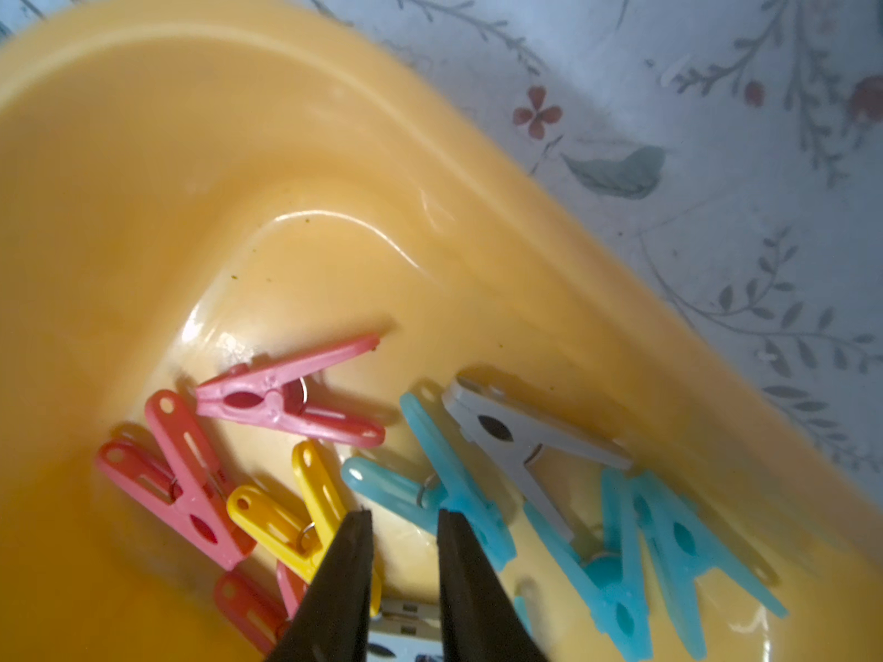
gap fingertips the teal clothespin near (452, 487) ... 2.1 cm
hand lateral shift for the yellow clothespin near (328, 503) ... Left: 2.4 cm
